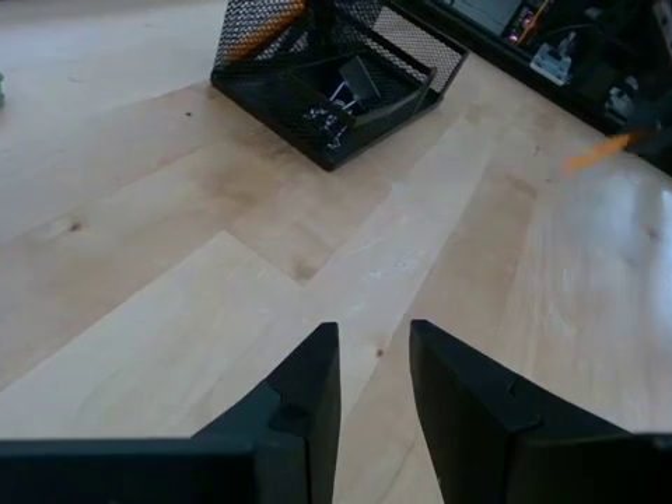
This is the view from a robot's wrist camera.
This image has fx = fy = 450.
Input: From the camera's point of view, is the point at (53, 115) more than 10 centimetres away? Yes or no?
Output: yes
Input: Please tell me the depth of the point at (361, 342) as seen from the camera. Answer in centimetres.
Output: approximately 20.1 centimetres
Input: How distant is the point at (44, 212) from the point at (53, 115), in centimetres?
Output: approximately 6.8 centimetres
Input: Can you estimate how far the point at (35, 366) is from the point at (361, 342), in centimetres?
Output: approximately 12.3 centimetres
